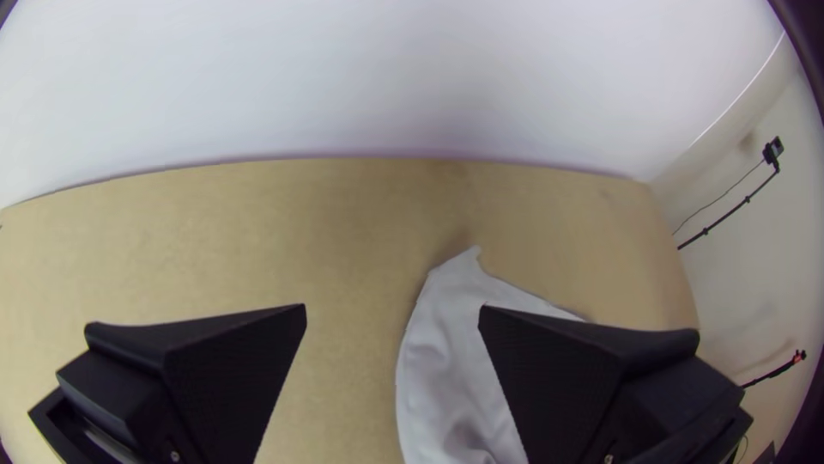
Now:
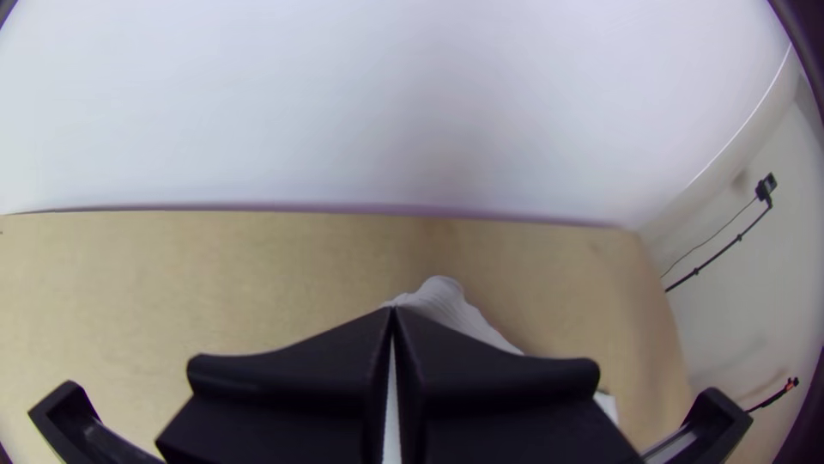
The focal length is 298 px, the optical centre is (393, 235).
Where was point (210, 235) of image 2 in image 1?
[215, 189]
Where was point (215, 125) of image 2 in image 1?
[216, 74]
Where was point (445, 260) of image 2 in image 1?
[457, 203]
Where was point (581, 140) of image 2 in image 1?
[587, 84]
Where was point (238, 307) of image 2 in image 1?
[246, 258]
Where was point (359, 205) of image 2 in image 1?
[366, 150]
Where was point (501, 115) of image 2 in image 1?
[507, 54]
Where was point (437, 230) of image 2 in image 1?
[447, 173]
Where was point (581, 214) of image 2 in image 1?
[589, 163]
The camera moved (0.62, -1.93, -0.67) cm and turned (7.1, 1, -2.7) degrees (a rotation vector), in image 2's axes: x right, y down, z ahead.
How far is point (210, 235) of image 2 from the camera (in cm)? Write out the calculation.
In image 1: (215, 189)
Lens distortion: too large to triangulate
Depth ≈ 22.7 cm
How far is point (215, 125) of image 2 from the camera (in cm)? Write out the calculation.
In image 1: (216, 74)
Lens distortion: too large to triangulate
Depth ≈ 17.7 cm
